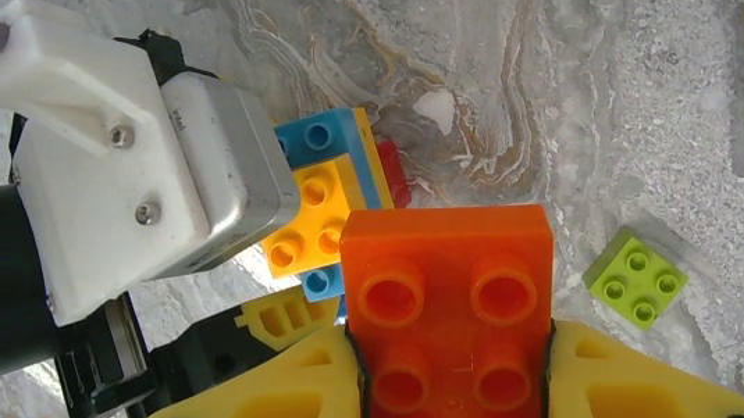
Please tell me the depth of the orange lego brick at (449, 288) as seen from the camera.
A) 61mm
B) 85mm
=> B)
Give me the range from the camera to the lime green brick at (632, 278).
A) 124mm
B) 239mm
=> B)
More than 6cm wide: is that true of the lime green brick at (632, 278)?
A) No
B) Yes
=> A)
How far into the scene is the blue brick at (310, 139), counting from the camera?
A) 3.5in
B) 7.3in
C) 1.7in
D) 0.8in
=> B)
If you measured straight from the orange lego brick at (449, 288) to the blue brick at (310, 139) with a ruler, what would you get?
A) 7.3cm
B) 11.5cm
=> B)
